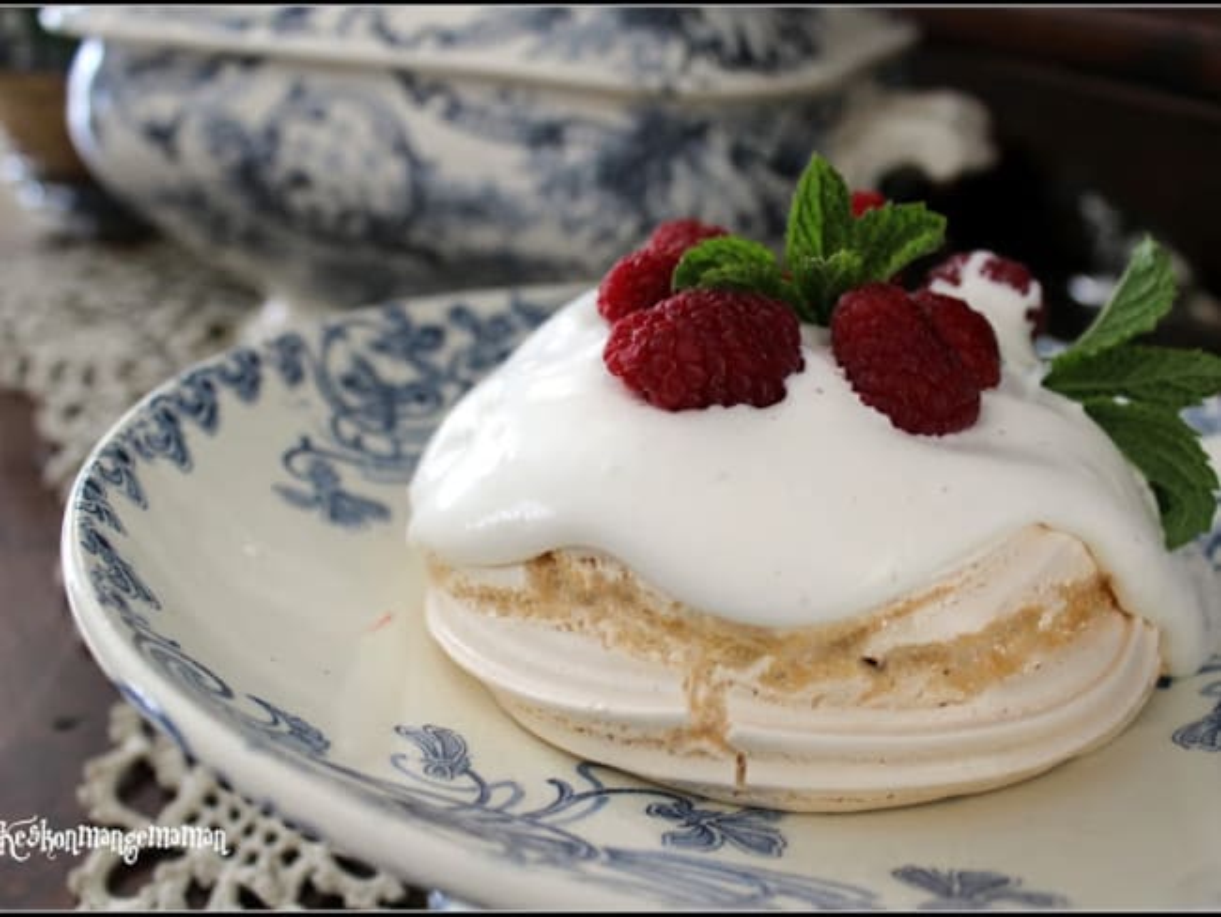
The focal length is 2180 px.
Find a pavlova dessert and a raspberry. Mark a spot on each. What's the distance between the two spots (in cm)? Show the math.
Pavlova dessert: pixel (825, 517), depth ≈ 25.4 cm
Raspberry: pixel (707, 350), depth ≈ 26.1 cm
Difference across the image ≈ 2.4 cm
Depth difference = 26.1 − 25.4 = 0.7 cm
Distance = √(difference across the image² + depth difference²) = √(2.4² + 0.7²) = 2.5 cm
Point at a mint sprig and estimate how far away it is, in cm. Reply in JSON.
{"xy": [818, 248], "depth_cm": 28.7}
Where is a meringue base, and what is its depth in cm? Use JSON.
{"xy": [810, 684], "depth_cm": 25.8}
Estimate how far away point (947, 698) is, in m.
0.259
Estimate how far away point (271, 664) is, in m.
0.275
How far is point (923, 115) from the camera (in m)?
0.410
